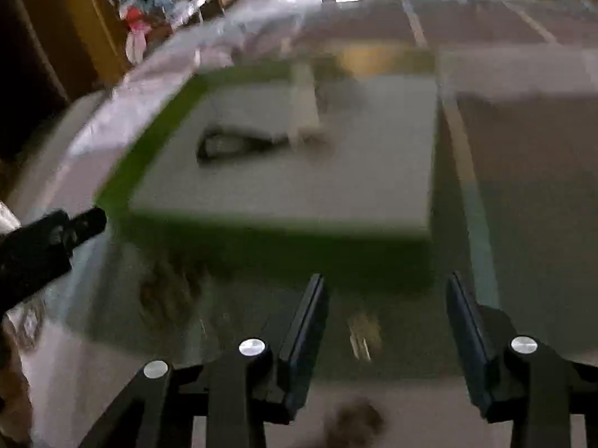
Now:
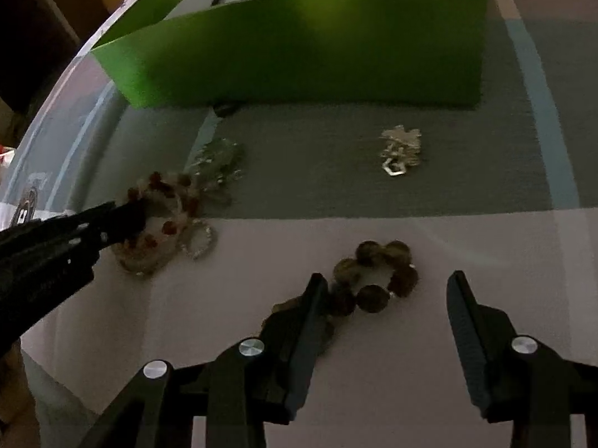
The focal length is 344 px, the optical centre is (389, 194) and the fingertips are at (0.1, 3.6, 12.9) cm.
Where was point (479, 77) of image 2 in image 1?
[429, 267]
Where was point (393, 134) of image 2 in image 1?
[358, 325]
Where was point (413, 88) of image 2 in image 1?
[374, 280]
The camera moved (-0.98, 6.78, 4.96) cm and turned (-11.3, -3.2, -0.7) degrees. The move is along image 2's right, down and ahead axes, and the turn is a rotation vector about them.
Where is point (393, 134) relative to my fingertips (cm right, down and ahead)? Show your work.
In image 1: (358, 325)
Lens distortion: too large to triangulate
Depth by eye ≈ 16.3 cm
Right of the camera = (x - centre x) · depth / focal length = (393 - 389) · 16.3 / 344 = 0.2 cm
Down from the camera = (y - centre y) · depth / focal length = (134 - 194) · 16.3 / 344 = -2.8 cm
Offset = (right, down, depth) - fingertips = (0.2, -2.8, 16.3) - (0.1, 3.6, 12.9) = (0.1, -6.4, 3.4) cm
Would the fingertips close on that exact spot? no
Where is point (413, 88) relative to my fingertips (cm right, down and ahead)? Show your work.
In image 1: (374, 280)
Lens distortion: small
With the camera's turn undone = (374, 280) rotated by (11.3, 3.2, 0.7) degrees = (393, 210)
Parallax in y = 210 - 88 = 122 px
Pixels from centre = 210 - 194 = 16 px
Depth = (focal length · move down - pixels from centre · move ahead) / parallax = (344 · 6.78 - 16 · 4.96) / 122 = (2332.32 - 79.36) / 122 = 2252.96 / 122 = 18.5 cm
Right of the camera ≈ 1.4 cm
Down from the camera ≈ -5.9 cm
Offset = (right, down, depth) - fingertips = (1.4, -5.9, 18.5) - (0.1, 3.6, 12.9) = (1.3, -9.5, 5.6) cm
Would the fingertips close on that exact spot? no
